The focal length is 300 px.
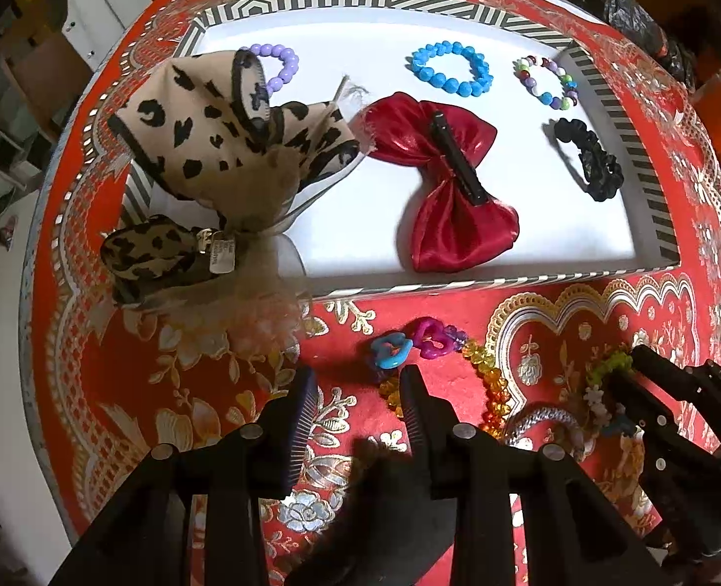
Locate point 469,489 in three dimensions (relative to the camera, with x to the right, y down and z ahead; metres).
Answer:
(0.025, 0.045, 0.055)

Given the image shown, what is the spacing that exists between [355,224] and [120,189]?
154mm

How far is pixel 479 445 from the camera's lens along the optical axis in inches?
2.74

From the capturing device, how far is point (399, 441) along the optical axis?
5.09 inches

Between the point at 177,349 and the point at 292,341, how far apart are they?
60 mm

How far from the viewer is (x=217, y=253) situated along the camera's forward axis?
103 millimetres

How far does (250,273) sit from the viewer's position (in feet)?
0.327

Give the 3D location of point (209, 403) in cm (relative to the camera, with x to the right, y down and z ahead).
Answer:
(-7.2, 5.3, 12.6)

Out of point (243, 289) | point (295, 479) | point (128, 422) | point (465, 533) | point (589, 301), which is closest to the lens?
point (465, 533)

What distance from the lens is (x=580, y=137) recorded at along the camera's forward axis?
151 millimetres

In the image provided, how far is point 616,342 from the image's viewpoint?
145 millimetres

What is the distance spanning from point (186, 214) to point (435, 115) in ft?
0.448

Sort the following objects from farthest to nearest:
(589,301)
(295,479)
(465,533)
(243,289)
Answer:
(589,301) → (243,289) → (295,479) → (465,533)

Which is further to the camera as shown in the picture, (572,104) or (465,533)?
(572,104)

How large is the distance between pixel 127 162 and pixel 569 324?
0.294 meters

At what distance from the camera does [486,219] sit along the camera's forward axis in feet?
0.414

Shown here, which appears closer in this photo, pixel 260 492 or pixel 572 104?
pixel 260 492

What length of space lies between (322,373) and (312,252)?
56 millimetres

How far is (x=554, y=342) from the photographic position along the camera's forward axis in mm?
142

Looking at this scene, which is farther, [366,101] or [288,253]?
[366,101]

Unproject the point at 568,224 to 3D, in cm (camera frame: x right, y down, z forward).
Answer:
(12.9, -4.3, 15.3)

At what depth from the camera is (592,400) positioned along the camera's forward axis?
0.134 metres

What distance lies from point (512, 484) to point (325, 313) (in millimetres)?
103
